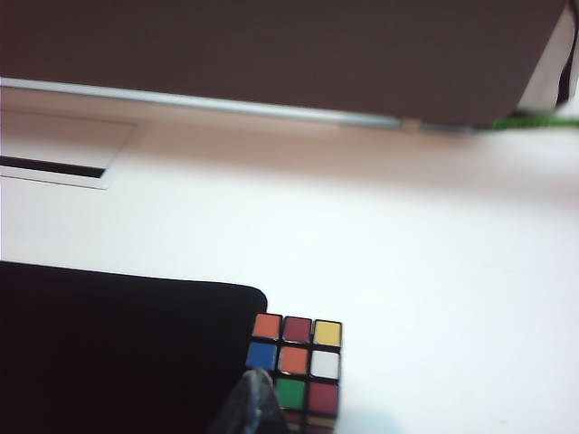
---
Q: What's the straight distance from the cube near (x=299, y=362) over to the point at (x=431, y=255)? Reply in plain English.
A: The cube near (x=299, y=362) and the point at (x=431, y=255) sit about 17.8 cm from each other.
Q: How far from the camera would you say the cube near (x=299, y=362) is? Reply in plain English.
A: The camera is separated from the cube near (x=299, y=362) by 24.2 cm.
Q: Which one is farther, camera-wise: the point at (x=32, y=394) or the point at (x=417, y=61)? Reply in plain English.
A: Between the point at (x=417, y=61) and the point at (x=32, y=394), the one that lies farther from the camera is the point at (x=417, y=61).
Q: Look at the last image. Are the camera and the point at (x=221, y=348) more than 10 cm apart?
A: yes
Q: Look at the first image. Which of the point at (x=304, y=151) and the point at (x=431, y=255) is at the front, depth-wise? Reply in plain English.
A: In the comparison between the point at (x=304, y=151) and the point at (x=431, y=255), the closer to the camera is the point at (x=431, y=255).
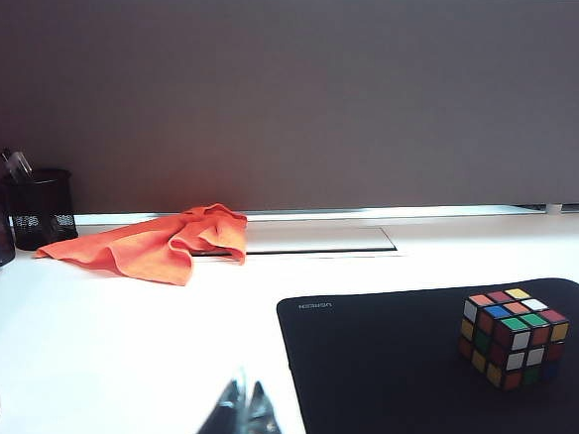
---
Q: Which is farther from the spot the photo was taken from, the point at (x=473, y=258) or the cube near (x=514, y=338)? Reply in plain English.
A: Of the pair the point at (x=473, y=258) and the cube near (x=514, y=338), the one farther out is the point at (x=473, y=258).
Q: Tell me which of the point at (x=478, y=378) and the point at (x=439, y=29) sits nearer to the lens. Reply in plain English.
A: Between the point at (x=478, y=378) and the point at (x=439, y=29), the one closer to the camera is the point at (x=478, y=378).
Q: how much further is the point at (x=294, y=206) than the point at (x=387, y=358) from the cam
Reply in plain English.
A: How much farther the point at (x=294, y=206) is than the point at (x=387, y=358) from the camera: 33.6 cm.
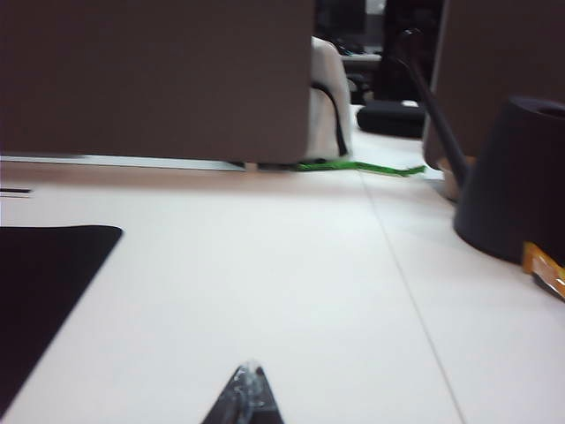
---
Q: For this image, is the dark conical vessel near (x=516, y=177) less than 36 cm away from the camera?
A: no
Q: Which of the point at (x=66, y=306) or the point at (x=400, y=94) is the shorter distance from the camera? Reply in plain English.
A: Of the two, the point at (x=66, y=306) and the point at (x=400, y=94), the one nearest the camera is the point at (x=66, y=306).
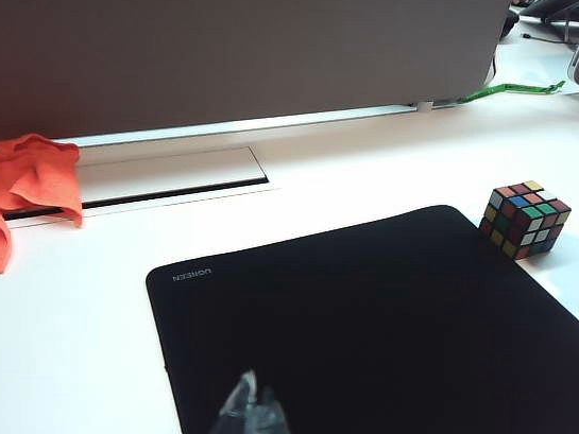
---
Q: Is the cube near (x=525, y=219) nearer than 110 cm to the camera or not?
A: yes
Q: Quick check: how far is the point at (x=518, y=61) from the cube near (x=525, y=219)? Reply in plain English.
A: The real-world distance between the point at (x=518, y=61) and the cube near (x=525, y=219) is approximately 68.4 cm.
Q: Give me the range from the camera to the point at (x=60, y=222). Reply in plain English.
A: The point at (x=60, y=222) is at a depth of 51.6 cm.
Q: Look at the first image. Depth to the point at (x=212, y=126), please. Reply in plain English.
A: The distance from the camera to the point at (x=212, y=126) comes out to 49.1 cm.
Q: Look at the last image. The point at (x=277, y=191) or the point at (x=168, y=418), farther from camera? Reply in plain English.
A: As for the point at (x=277, y=191) and the point at (x=168, y=418), the farther away is the point at (x=277, y=191).
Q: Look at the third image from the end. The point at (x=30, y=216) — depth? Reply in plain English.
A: The point at (x=30, y=216) has a depth from the camera of 62.3 cm.
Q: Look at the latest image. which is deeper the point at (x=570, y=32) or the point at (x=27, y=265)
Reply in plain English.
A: Of the point at (x=570, y=32) and the point at (x=27, y=265), the camera is farther from the point at (x=570, y=32).
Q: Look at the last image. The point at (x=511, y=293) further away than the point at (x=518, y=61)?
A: no
